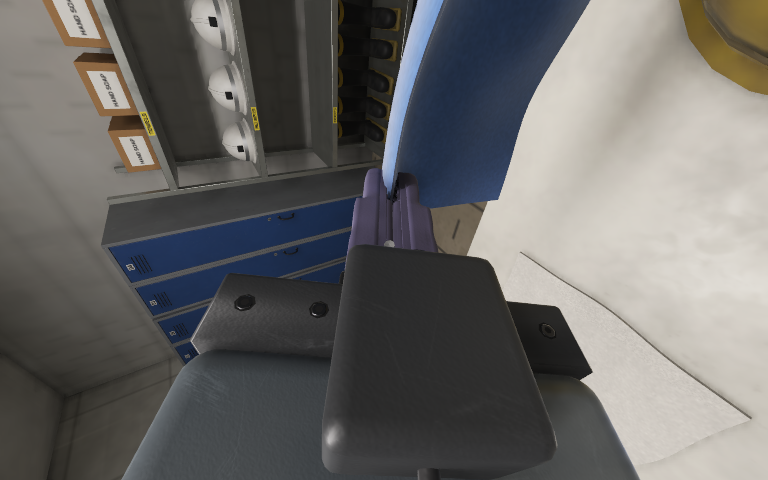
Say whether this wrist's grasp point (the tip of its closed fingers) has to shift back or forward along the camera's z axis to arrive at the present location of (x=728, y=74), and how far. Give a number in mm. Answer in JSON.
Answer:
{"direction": "forward", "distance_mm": 97}

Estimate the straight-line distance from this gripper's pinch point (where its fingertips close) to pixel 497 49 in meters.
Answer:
0.093

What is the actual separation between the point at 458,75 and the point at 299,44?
198.3cm

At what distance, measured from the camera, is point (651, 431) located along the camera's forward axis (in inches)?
15.13

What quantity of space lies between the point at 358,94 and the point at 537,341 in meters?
2.289

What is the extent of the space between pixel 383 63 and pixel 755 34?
6.335 ft

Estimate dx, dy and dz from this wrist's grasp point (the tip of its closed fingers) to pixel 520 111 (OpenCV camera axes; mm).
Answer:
(93, -63, 37)

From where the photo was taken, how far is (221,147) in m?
1.781

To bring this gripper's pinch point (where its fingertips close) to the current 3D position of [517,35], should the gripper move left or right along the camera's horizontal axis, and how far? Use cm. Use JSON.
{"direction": "right", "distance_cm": 6.7}

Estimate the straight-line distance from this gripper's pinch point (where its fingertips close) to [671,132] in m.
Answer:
0.352

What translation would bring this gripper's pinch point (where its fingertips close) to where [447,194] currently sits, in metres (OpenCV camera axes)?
(0.043, -0.006, 0.043)

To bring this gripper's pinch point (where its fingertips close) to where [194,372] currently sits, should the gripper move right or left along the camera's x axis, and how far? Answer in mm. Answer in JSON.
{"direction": "left", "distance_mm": 40}

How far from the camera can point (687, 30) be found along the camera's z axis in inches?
10.53

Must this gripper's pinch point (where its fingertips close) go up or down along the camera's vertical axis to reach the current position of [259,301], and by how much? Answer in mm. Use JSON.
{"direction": "down", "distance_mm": 42}

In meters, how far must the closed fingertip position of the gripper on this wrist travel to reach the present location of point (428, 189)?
0.042

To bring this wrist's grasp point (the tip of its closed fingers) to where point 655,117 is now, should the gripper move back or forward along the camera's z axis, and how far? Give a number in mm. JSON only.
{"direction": "forward", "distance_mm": 150}

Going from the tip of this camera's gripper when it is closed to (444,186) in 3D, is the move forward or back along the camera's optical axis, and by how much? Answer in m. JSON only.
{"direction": "forward", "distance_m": 0.037}

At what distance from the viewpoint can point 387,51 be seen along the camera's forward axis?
163.8 cm

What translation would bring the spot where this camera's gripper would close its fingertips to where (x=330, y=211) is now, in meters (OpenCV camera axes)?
(-0.388, -0.178, 1.824)

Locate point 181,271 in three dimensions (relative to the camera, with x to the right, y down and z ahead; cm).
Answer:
(-121.3, 18.9, 164.6)
